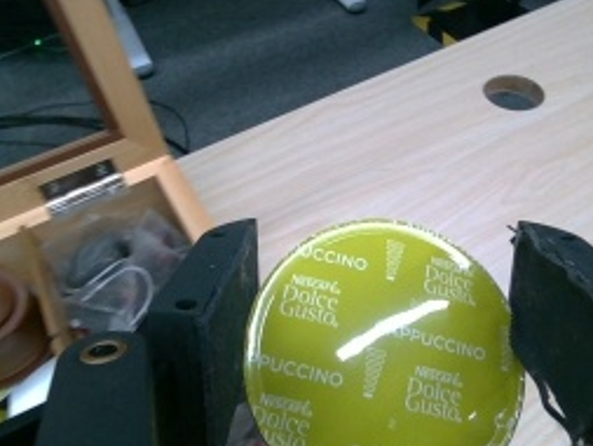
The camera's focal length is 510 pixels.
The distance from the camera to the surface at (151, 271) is 24.7 cm.
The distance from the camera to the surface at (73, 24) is 25.2 cm.
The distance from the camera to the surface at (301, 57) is 162.6 cm.
